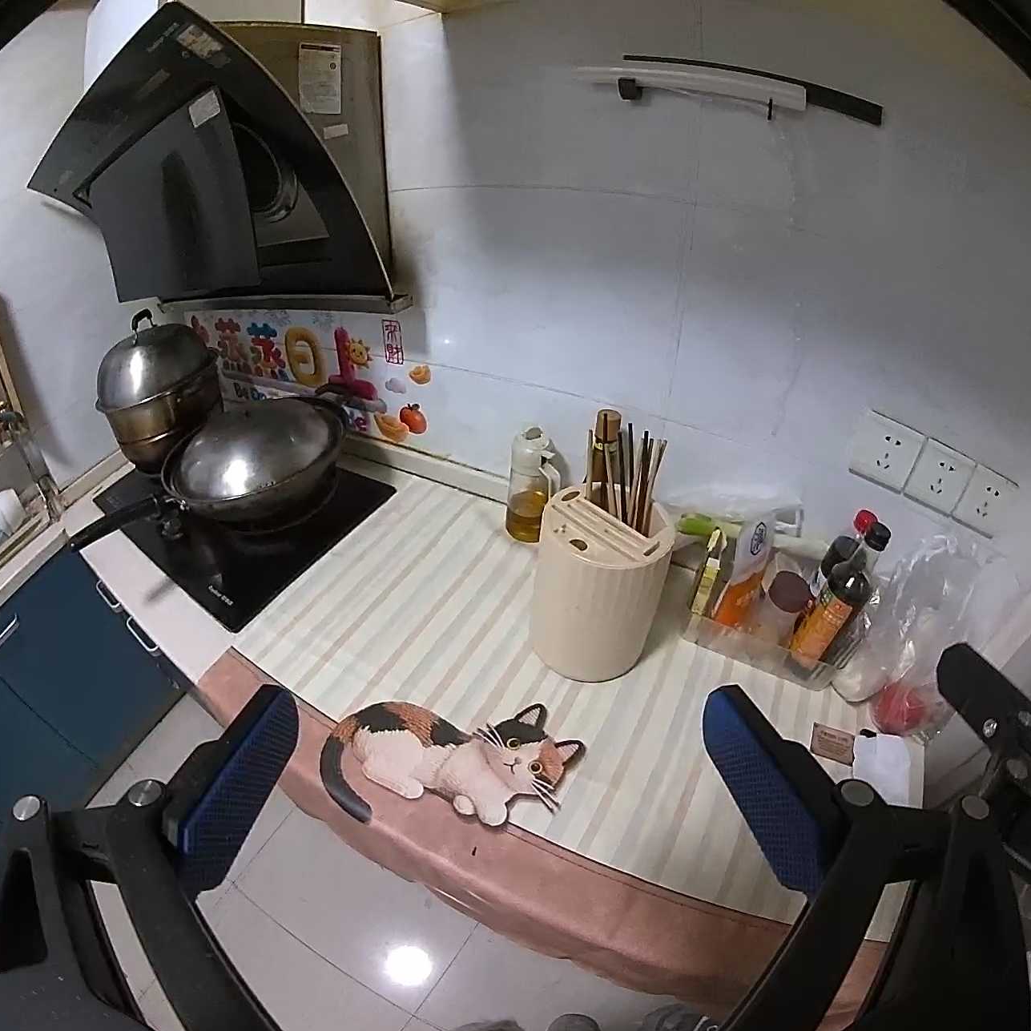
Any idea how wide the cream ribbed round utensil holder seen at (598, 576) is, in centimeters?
14.2 cm
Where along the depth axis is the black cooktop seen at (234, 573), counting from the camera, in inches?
29.1 in
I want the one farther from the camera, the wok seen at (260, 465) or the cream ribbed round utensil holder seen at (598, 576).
the wok
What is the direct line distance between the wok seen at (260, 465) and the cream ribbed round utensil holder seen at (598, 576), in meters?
0.556 m
